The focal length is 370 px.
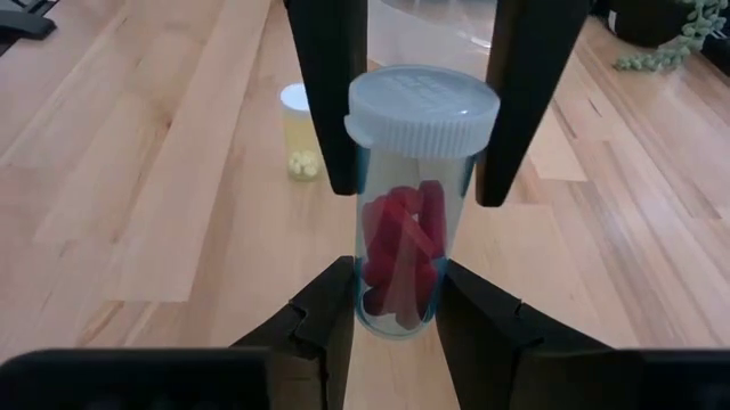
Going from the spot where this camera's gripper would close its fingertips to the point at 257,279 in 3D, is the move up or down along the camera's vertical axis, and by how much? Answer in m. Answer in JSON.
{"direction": "down", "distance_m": 0.021}

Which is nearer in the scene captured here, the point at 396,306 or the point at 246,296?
the point at 396,306

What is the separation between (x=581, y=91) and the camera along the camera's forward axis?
369mm

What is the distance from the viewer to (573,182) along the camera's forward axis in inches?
11.26

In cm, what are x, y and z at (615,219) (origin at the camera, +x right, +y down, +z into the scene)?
(18.5, 0.8, 26.7)

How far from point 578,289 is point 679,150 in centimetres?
20.7

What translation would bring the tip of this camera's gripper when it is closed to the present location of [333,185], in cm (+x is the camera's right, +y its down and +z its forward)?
(-1.7, -2.4, -2.3)

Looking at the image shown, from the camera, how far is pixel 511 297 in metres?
0.08

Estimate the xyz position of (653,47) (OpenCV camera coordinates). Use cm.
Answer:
(34.2, -19.0, 43.1)

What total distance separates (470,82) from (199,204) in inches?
7.99

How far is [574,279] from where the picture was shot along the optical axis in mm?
232

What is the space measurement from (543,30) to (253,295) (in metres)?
0.18

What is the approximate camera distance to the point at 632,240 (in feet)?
0.84

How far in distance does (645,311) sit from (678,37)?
1.182 feet

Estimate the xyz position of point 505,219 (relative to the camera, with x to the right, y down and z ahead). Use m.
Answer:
(0.099, 0.008, 0.255)

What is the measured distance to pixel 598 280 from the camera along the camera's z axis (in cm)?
23.3

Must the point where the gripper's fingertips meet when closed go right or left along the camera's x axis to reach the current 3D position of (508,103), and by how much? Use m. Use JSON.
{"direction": "right", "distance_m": 0.019}

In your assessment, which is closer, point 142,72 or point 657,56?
point 142,72

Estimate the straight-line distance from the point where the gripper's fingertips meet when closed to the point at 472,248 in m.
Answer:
0.14

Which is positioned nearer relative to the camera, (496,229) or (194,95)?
(496,229)

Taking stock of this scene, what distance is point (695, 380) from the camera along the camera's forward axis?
36 mm

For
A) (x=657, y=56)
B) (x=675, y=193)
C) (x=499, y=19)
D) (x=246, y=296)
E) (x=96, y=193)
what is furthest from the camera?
(x=657, y=56)

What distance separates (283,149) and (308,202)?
5.2cm

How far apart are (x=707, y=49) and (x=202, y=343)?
2.040ft

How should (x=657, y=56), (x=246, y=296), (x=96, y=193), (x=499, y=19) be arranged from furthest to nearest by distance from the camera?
(x=657, y=56) → (x=96, y=193) → (x=246, y=296) → (x=499, y=19)

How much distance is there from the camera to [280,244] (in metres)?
0.22

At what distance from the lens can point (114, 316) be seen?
0.19 m
